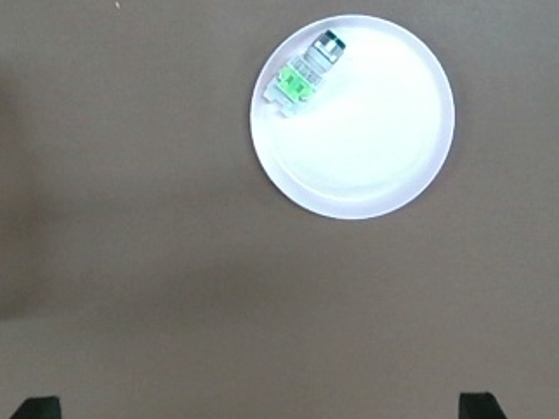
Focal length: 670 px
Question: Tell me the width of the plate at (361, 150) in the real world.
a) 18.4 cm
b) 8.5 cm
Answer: a

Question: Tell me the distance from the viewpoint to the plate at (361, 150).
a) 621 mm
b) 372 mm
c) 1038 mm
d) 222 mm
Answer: a

